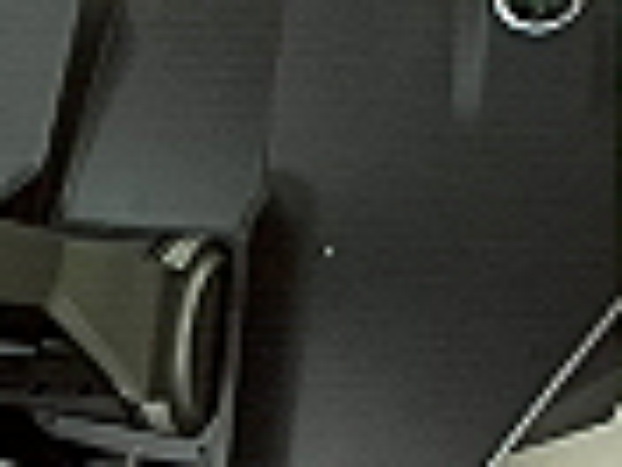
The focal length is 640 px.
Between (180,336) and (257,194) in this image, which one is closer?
(180,336)

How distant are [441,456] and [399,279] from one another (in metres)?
0.107

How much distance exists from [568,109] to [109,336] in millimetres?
314

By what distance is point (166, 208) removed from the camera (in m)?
0.491

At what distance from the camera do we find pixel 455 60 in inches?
17.51

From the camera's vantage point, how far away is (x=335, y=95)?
455 mm

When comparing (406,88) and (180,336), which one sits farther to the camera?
(406,88)

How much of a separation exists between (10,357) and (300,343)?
0.183 m

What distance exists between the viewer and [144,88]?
53.8 centimetres

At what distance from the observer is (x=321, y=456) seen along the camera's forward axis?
1.306 feet

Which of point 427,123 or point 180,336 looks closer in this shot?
point 180,336

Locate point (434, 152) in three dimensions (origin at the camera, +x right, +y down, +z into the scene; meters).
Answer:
(0.081, -0.054, 0.433)

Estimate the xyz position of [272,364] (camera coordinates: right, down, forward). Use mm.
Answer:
(-26, 84, 413)

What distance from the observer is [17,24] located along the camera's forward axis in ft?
1.777

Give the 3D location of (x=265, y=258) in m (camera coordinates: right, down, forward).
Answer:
(-0.032, 0.016, 0.431)

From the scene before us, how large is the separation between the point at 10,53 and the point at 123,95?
109mm

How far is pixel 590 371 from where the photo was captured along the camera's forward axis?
40.3 centimetres

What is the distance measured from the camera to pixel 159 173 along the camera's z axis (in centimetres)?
50.4

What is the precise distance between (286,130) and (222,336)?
15.4cm

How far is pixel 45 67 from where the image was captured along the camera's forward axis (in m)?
0.522

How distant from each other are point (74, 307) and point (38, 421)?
0.693 feet
